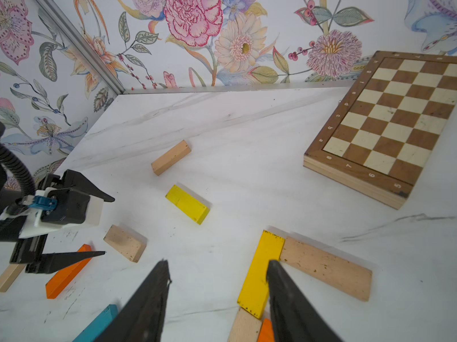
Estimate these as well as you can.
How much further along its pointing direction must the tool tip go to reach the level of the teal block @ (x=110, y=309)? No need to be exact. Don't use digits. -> Ten centimetres
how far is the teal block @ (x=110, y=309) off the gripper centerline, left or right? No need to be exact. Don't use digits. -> Left by sixteen centimetres
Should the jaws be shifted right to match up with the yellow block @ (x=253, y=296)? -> Yes
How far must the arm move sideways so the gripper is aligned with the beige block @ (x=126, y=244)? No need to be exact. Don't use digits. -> Left by sixteen centimetres
